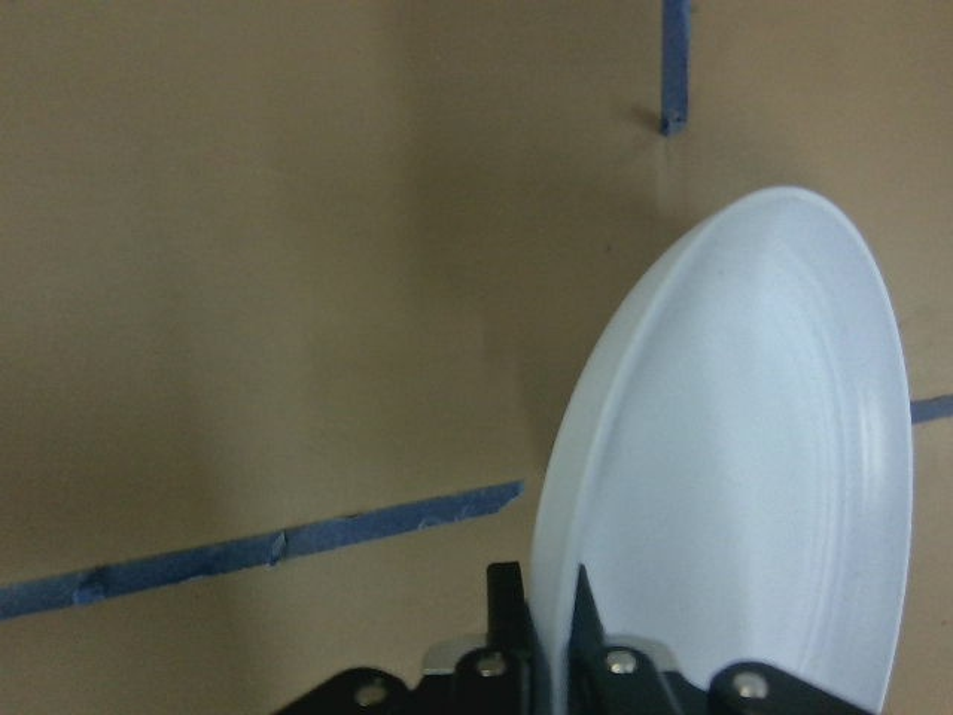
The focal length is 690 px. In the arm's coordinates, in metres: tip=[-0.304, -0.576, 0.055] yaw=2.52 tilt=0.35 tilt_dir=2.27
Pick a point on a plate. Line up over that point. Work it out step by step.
Plate: pixel (730, 487)
Spot straight below the gripper: (448, 498)
Offset right in the image ≈ 0.076 m
Offset up in the image ≈ 0.008 m
Image right, in the arm's axes = (cos(yaw), sin(yaw)) = (cos(2.52), sin(2.52)) = (-0.813, 0.582)
Image up, in the arm's axes = (-sin(yaw), cos(yaw)) = (-0.582, -0.813)
Move = offset right × image right + offset up × image up = 0.076 × (-0.813, 0.582) + 0.008 × (-0.582, -0.813) = (-0.066, 0.038) m
Target = tip + move = (-0.304, -0.576) + (-0.066, 0.038) = (-0.370, -0.538) m
Distance to move = √((-0.066)² + 0.038²) = 0.076 m
Already lined up (within 0.02 m)? 0.076 ≥ 0.02, so no
